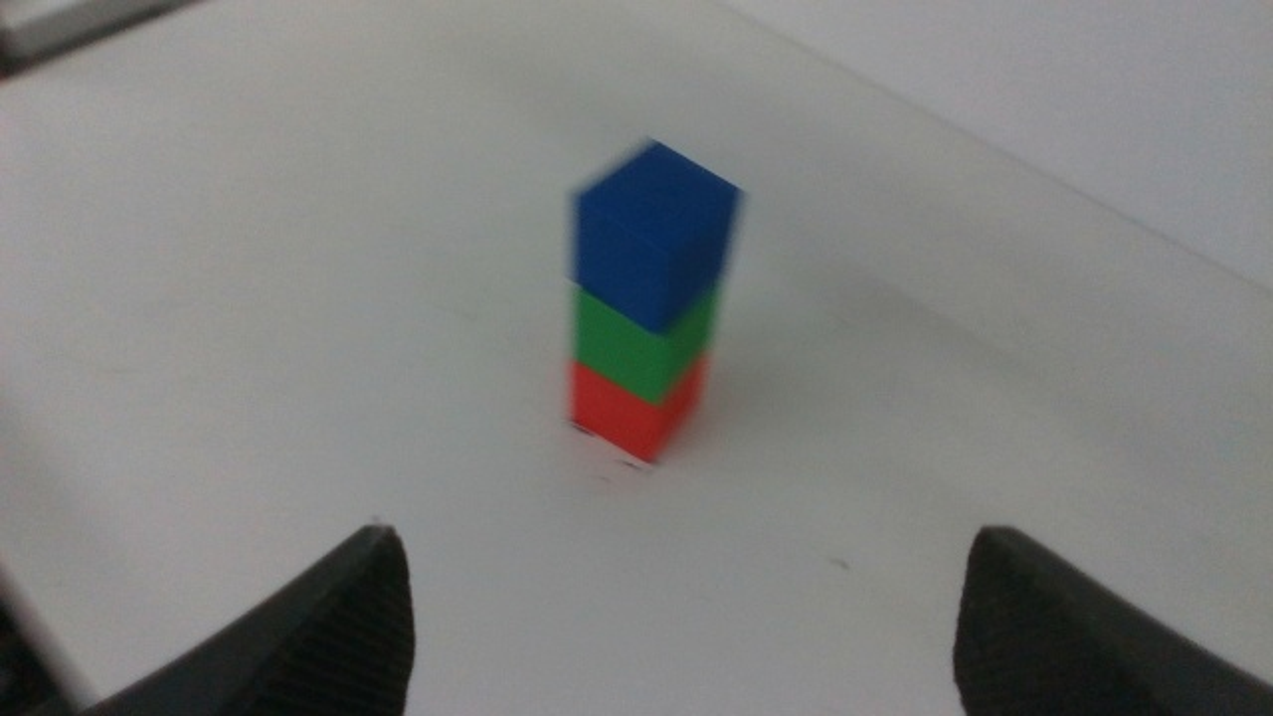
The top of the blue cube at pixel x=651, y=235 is 152 mm above the table.
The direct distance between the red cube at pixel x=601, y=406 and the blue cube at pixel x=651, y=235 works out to 123 mm.
